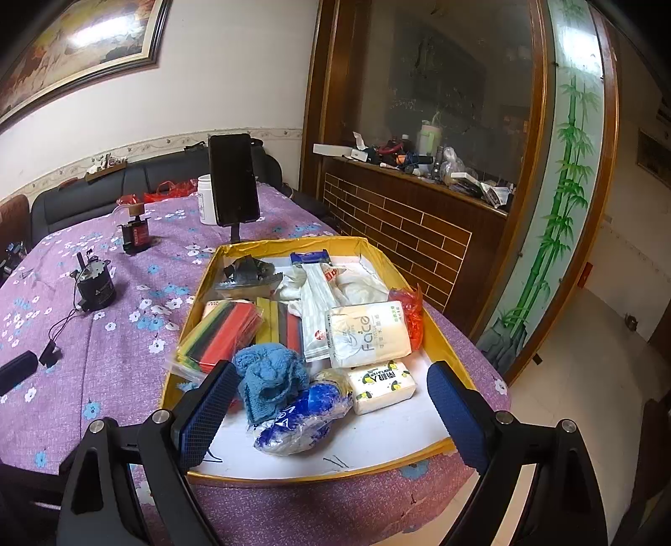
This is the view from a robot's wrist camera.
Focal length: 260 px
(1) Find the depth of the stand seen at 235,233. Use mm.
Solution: About 436 mm
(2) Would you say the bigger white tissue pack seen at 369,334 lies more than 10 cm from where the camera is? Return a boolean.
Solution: True
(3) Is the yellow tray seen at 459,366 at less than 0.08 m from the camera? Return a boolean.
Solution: False
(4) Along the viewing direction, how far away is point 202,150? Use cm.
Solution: About 136.0 cm
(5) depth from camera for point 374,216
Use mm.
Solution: About 1111 mm
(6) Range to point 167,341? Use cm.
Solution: About 23.5 cm
